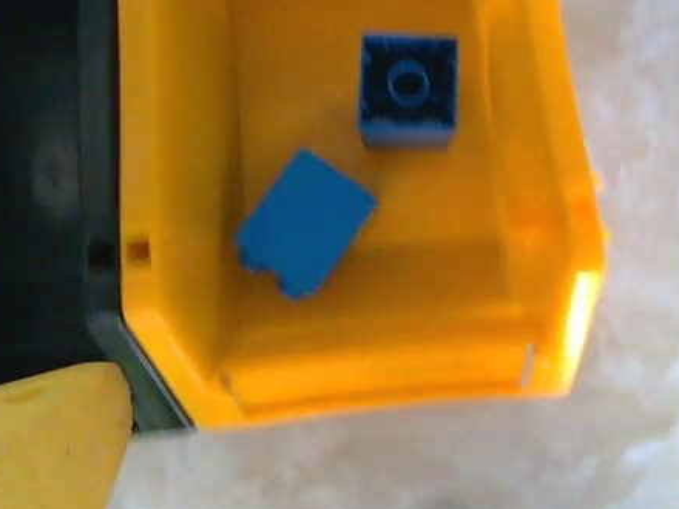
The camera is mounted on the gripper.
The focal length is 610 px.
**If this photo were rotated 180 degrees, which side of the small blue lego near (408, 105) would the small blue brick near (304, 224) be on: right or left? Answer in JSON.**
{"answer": "right"}

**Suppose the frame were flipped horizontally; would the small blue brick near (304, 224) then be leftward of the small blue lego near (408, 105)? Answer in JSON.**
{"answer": "no"}

